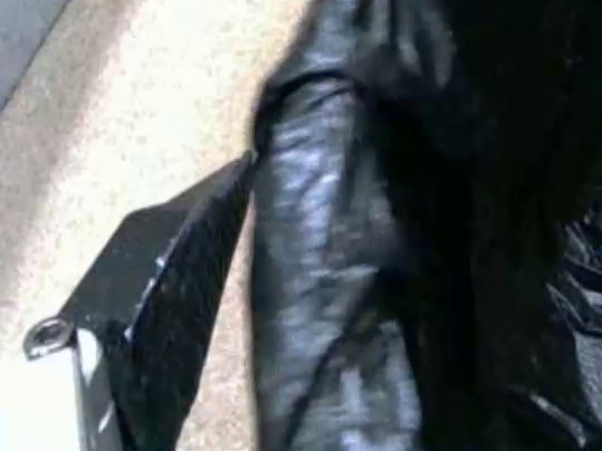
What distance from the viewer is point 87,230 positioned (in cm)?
41.7

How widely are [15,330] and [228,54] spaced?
206mm

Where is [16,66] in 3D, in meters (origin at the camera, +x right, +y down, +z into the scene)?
(-0.219, -0.094, 0.460)

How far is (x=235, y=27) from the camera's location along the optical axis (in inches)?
17.08

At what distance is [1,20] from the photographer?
0.436 meters

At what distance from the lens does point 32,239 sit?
425 mm

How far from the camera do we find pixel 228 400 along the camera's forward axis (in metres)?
0.359

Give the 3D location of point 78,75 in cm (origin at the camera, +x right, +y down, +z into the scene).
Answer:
(-17.1, -8.9, 45.6)

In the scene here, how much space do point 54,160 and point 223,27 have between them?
0.146 metres

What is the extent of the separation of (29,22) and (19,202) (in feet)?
0.353

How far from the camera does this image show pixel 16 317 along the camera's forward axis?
41.2 centimetres

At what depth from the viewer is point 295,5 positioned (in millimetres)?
426

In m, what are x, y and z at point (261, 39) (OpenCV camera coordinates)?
(-0.029, -0.107, 0.425)

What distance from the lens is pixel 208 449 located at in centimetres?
35.3

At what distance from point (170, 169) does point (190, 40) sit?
83mm

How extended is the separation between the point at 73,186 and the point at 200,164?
97mm

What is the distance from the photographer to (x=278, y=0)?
431 millimetres

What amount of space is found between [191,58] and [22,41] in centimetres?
13.3
